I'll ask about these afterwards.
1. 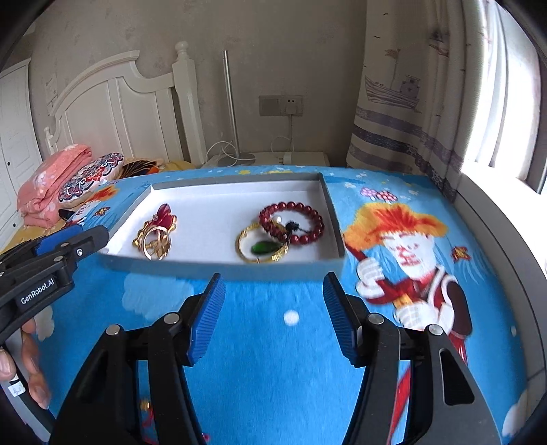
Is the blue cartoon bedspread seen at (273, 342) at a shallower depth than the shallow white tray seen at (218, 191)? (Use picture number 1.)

Yep.

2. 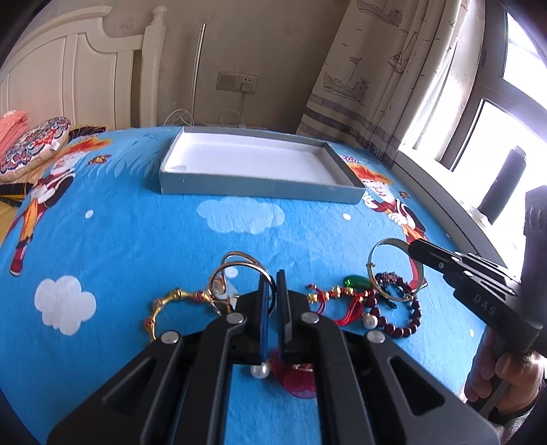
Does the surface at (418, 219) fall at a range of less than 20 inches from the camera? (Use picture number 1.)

Yep.

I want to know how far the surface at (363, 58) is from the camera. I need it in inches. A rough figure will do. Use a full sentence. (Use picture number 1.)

The camera sees the surface at (363, 58) at a depth of 22 inches.

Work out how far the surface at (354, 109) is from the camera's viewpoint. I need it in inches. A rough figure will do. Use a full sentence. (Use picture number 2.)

The estimated depth of the surface at (354, 109) from the camera is 25 inches.

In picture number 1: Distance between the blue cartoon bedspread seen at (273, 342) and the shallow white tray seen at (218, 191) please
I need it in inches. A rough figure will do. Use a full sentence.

The straight-line distance between the blue cartoon bedspread seen at (273, 342) and the shallow white tray seen at (218, 191) is 10 inches.

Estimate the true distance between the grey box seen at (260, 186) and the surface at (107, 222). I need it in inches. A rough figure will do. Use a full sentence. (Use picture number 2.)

In the real scene, the grey box seen at (260, 186) and the surface at (107, 222) are separated by 8 inches, point to point.

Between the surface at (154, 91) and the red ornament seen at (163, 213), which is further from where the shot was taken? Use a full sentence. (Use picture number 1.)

Of the two, the red ornament seen at (163, 213) and the surface at (154, 91), the farther is the surface at (154, 91).

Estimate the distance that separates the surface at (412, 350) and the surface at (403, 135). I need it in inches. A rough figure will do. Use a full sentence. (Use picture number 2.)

From the surface at (412, 350) to the surface at (403, 135) it is 20 inches.

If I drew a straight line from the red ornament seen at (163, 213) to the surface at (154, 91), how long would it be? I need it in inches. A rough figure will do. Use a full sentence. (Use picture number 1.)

The distance from the red ornament seen at (163, 213) to the surface at (154, 91) is 32 inches.

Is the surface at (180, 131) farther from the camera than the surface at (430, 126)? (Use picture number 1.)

Yep.

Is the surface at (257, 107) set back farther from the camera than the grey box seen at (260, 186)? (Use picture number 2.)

Yep.

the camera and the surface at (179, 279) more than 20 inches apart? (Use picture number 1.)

Nope.

